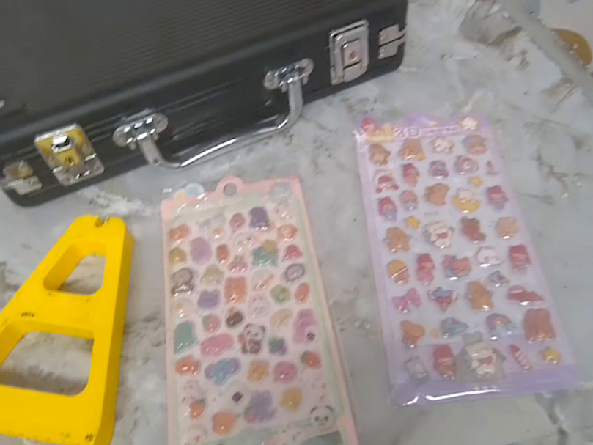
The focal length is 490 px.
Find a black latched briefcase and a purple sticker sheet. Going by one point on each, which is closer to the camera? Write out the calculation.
Black latched briefcase: at (155, 39), depth ≈ 32.7 cm
Purple sticker sheet: at (473, 333), depth ≈ 27.0 cm
Comparison: 27.0 < 32.7
Closer to the camera: purple sticker sheet
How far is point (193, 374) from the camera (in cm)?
26.9
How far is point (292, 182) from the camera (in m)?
0.332
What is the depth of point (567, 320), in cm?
26.9
